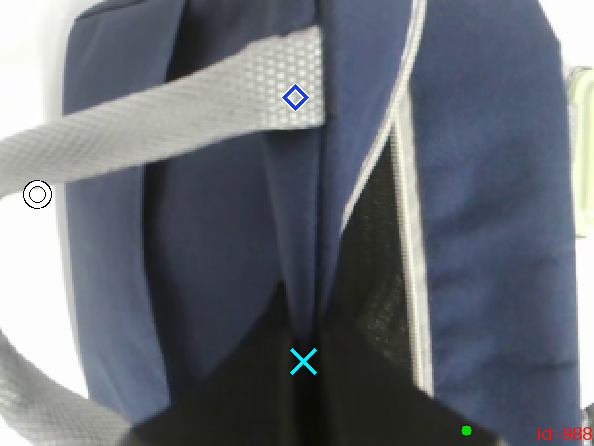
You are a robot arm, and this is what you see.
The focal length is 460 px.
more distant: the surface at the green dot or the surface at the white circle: The surface at the white circle
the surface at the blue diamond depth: 8.2 centimetres
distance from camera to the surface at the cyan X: 9.5 centimetres
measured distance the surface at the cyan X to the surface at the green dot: 4.2 centimetres
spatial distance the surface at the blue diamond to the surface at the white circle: 23.7 centimetres
